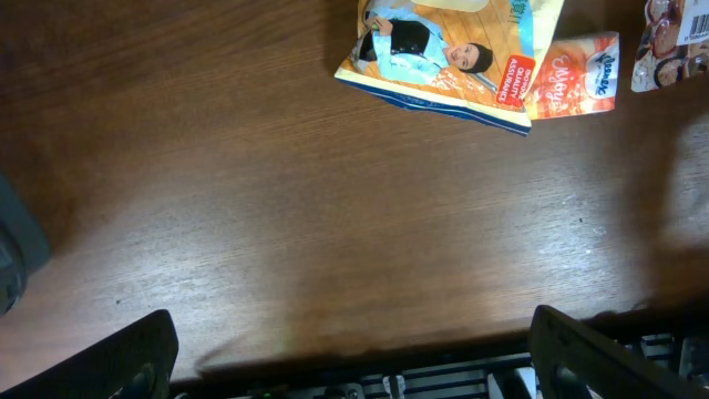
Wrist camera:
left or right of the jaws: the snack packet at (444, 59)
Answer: right
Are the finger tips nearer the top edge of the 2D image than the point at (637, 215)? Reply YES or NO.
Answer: NO
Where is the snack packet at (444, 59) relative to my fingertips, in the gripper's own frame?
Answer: 5.5 cm right, then 5.3 cm up, then 16.2 cm forward
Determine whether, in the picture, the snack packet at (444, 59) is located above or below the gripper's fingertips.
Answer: above
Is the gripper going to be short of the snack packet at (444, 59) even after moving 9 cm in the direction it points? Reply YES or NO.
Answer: YES
